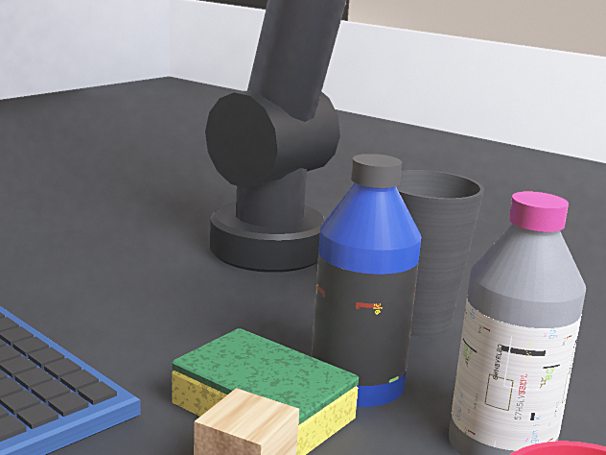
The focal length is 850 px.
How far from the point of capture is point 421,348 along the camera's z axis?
2.014ft

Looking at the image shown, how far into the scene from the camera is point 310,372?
1.675 feet

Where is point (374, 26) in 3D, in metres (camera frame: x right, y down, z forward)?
(0.114, -0.320, 1.348)

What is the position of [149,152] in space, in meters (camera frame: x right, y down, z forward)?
(-0.195, -0.095, 1.087)

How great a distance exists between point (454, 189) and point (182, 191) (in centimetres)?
38.2

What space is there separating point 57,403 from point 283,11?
0.347 meters

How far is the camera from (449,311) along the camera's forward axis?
0.632 m

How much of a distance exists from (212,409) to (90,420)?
0.081 metres

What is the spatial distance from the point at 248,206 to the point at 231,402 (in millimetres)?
306

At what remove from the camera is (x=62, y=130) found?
3.828 feet

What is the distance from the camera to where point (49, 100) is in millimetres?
1343

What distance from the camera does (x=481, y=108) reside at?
127.7 centimetres

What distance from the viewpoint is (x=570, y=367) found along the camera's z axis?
0.468 metres

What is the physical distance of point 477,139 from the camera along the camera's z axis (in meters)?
1.278

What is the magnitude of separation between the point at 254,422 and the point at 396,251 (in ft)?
0.440

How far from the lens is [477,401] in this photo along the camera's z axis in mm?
472

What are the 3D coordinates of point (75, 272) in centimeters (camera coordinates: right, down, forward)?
(-18.8, 3.7, 71.1)
